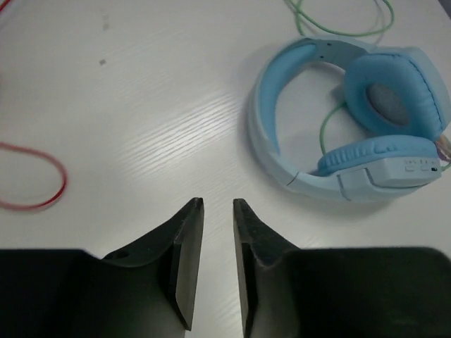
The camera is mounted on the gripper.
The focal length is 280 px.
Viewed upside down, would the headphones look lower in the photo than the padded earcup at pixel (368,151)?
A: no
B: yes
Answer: B
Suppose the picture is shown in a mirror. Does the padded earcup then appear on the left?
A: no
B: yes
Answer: B
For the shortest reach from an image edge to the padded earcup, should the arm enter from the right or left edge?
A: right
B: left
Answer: A
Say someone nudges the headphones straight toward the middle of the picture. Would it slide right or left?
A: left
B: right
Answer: A
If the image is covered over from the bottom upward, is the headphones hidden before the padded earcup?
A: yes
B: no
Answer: B
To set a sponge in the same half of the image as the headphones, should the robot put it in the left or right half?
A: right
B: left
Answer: A
